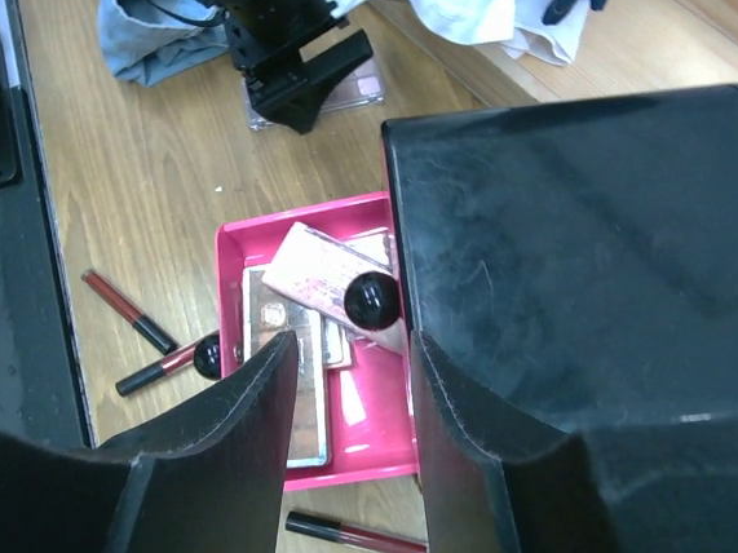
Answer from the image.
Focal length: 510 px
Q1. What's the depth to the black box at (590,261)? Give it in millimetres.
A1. Its depth is about 224 millimetres.

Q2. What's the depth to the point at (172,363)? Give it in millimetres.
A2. Its depth is about 395 millimetres.

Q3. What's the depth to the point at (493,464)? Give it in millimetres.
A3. Its depth is about 48 millimetres.

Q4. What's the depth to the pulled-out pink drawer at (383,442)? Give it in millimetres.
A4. Its depth is about 311 millimetres.

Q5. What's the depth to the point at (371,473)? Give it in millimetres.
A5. Its depth is about 280 millimetres.

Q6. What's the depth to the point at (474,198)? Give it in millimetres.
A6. Its depth is about 236 millimetres.

